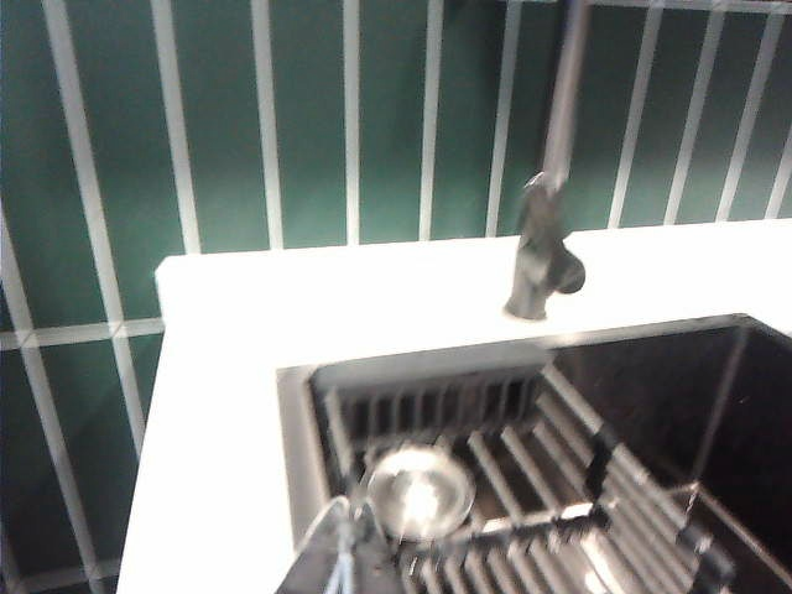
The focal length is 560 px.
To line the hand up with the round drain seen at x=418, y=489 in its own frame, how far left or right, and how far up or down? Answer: Move 1.6 centimetres right and 25.0 centimetres down.
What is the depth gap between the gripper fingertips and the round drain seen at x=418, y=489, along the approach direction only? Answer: Estimated 23.4 centimetres.
